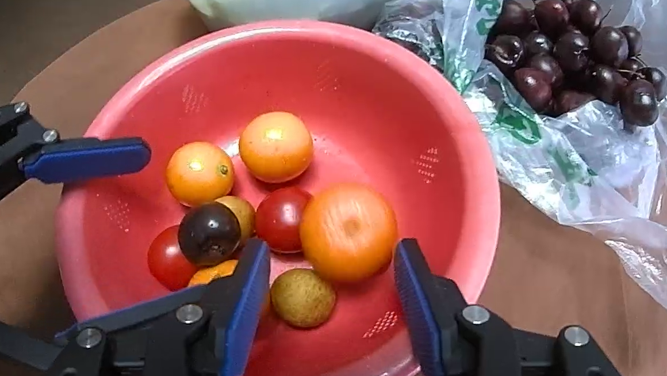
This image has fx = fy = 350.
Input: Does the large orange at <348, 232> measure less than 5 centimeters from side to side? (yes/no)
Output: yes
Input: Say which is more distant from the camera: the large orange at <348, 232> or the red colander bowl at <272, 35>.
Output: the red colander bowl
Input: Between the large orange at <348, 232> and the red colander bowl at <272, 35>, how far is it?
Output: roughly 4.8 inches
